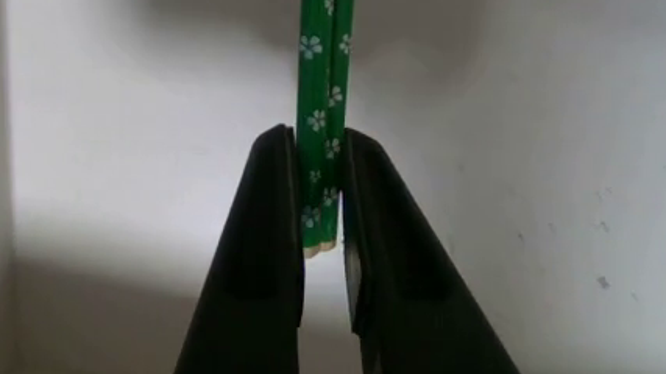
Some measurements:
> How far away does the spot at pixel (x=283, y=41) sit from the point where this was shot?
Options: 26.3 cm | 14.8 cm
14.8 cm
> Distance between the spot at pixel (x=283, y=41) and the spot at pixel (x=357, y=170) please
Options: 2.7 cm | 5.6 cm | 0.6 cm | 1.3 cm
5.6 cm
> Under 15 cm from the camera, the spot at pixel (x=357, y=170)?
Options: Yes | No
Yes
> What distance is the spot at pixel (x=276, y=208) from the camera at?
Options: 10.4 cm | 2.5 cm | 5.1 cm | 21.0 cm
10.4 cm
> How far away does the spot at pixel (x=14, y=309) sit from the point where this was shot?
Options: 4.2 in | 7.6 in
7.6 in
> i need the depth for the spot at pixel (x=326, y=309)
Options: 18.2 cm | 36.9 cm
18.2 cm
